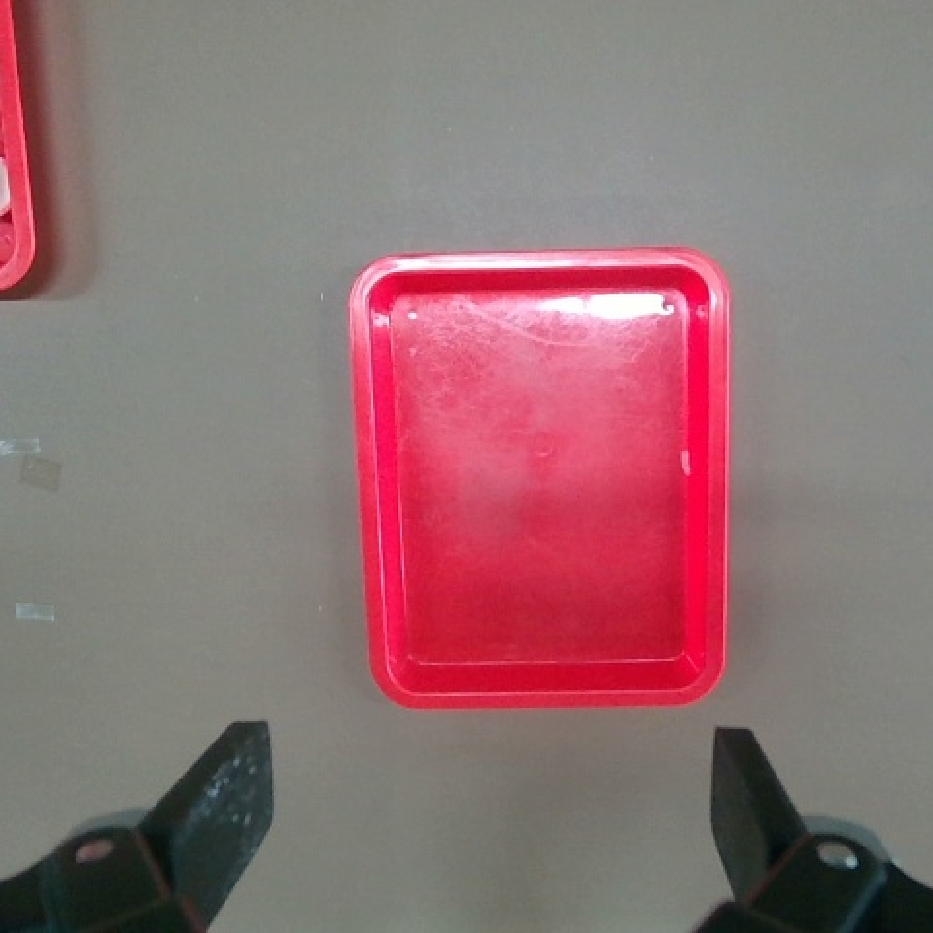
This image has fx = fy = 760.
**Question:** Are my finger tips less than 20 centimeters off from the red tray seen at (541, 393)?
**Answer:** no

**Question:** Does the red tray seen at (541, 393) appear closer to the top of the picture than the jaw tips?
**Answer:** yes

